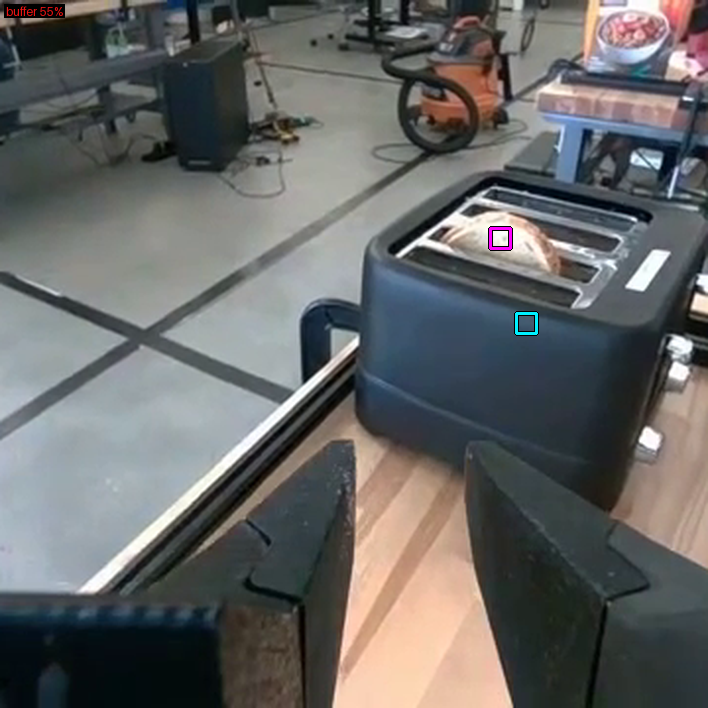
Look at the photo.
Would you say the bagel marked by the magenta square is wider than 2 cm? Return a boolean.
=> true
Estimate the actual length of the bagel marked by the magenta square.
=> 8.6 cm
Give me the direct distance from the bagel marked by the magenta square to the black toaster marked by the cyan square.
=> 10.0 cm
